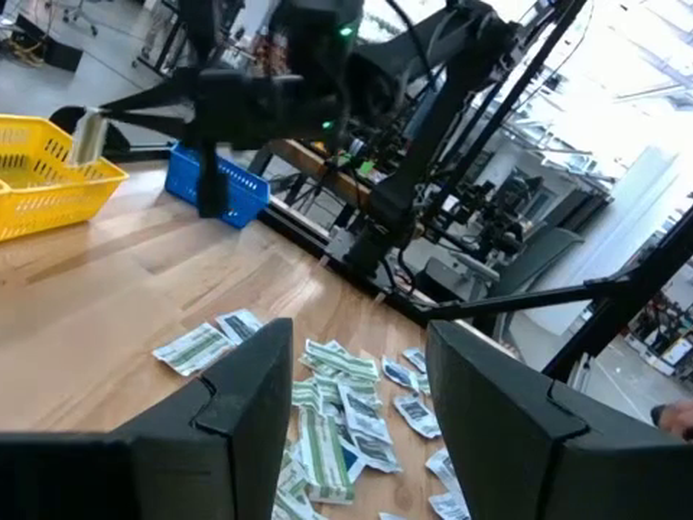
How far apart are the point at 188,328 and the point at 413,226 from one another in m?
0.432

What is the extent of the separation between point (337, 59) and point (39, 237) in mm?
295

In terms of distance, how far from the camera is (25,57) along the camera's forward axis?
3.291 meters

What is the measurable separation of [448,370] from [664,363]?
4.896 metres

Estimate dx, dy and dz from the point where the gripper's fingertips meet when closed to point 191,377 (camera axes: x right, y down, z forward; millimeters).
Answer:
(-122, 70, 240)

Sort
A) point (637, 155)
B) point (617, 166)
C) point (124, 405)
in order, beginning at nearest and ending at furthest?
point (124, 405) < point (637, 155) < point (617, 166)

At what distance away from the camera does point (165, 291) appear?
1.413 feet

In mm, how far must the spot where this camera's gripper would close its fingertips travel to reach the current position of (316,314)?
473

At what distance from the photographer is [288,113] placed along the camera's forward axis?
40.5 centimetres

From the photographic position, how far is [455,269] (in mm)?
2334

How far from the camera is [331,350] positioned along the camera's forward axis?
0.516 metres

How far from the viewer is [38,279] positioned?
341mm

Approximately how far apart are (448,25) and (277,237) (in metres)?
0.378

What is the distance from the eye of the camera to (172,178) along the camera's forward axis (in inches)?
24.55

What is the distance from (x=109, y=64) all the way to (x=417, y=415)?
4858mm

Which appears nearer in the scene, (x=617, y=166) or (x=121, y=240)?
(x=121, y=240)

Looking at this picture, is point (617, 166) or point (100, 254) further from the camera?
point (617, 166)

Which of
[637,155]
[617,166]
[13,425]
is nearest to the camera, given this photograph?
[13,425]

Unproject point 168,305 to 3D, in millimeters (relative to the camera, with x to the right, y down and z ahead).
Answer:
(-161, 41, 412)

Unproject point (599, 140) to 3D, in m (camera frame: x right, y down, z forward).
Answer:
(2.157, -1.017, 4.123)

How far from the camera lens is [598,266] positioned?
3.751 m

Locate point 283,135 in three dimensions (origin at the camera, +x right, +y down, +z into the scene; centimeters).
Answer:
(-5.7, -11.1, 41.6)

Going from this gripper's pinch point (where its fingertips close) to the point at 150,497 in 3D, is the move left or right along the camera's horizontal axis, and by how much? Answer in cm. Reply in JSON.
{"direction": "left", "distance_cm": 1.9}

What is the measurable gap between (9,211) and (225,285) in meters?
0.221

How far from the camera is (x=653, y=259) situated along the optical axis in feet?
2.271

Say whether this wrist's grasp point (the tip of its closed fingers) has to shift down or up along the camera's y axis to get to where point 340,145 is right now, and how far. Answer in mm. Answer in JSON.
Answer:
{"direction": "up", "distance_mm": 132}

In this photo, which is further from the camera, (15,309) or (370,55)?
(370,55)
